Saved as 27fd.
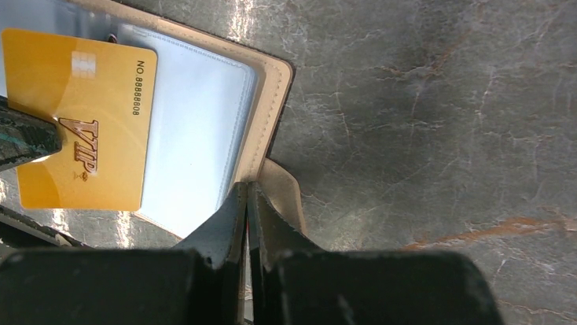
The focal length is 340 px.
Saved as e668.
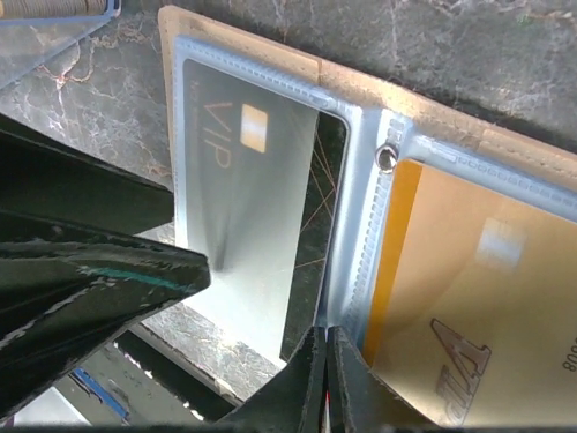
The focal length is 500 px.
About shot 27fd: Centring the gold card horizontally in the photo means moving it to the right.
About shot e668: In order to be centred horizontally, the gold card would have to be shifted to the left.
